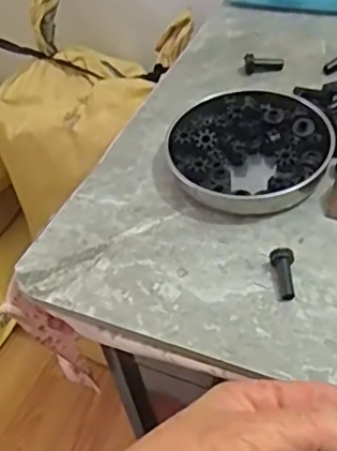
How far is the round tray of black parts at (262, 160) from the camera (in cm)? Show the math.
Edge pixels: (165, 150), (336, 150)
Physical span ≈ 14.6 cm
Span in the image = 336 - 165 = 171 px
Focal length ≈ 620 px
Distance = focal length * physical span / span in the image = 620 * 14.6 / 171 = 52.9 cm
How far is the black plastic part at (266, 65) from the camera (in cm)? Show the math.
Edge pixels: (244, 64), (284, 64)
Physical span ≈ 4.0 cm
Span in the image = 284 - 244 = 40 px
Distance = focal length * physical span / span in the image = 620 * 4.0 / 40 = 62.0 cm
